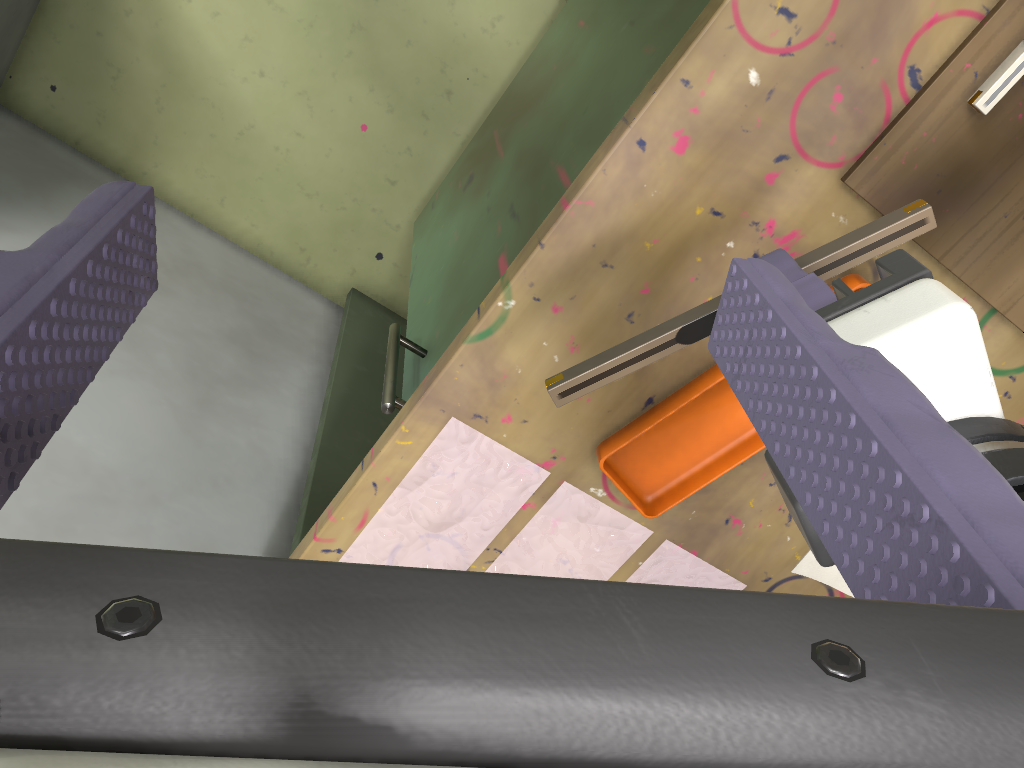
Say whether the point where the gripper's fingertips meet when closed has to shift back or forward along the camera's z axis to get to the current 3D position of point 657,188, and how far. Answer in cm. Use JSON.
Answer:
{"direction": "forward", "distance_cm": 43.8}

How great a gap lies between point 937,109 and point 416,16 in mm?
985

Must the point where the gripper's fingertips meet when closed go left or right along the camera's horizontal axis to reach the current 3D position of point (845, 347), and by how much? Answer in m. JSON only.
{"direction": "right", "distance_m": 0.077}

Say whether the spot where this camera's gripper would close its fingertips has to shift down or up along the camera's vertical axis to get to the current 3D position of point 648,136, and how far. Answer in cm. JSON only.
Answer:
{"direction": "up", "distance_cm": 14.7}

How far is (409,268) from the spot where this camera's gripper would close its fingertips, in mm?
1429

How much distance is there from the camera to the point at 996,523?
4.76 inches

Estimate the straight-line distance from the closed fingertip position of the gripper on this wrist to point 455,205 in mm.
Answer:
1023

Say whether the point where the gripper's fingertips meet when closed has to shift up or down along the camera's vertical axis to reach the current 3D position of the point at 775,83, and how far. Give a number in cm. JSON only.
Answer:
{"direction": "up", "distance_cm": 18.0}

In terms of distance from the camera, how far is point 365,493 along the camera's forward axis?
75.3 cm

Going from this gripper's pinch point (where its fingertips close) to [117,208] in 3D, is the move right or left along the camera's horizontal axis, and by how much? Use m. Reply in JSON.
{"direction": "left", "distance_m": 0.063}

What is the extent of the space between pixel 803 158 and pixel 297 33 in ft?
3.35

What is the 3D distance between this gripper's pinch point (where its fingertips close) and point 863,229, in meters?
0.29

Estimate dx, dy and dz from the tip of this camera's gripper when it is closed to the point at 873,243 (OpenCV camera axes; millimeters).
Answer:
(185, -41, 218)

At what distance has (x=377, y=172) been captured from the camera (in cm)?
152.6

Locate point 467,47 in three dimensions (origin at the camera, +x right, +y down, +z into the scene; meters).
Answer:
(-0.071, -0.539, 1.440)

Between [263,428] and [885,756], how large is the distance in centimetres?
118.0

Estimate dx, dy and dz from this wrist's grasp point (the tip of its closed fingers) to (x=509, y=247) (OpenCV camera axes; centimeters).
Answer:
(1.2, -10.7, 66.8)

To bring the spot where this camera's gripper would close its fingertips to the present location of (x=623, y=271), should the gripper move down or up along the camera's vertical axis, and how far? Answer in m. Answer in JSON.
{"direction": "up", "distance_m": 0.059}

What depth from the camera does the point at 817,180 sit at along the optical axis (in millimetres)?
650

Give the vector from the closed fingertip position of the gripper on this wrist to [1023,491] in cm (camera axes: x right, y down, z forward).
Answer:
(15.5, 5.5, 4.1)
